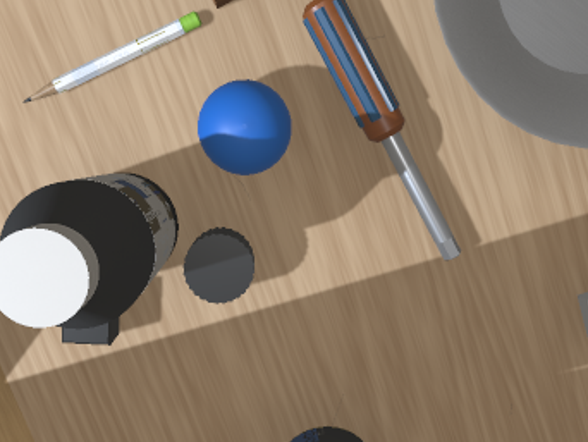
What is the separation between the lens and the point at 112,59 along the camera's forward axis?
1.001ft

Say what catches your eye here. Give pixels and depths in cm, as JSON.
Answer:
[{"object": "pencil", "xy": [119, 55], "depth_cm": 30.5}, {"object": "cap", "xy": [219, 265], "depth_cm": 29.9}, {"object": "bottle", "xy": [81, 250], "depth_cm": 19.2}, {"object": "screwdriver", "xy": [372, 104], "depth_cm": 30.1}, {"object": "ball", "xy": [245, 128], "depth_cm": 27.7}]

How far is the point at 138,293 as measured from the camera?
23.1 centimetres

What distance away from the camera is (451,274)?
13.14 inches

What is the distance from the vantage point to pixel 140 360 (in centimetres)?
32.8

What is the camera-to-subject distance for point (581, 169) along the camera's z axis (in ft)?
1.090
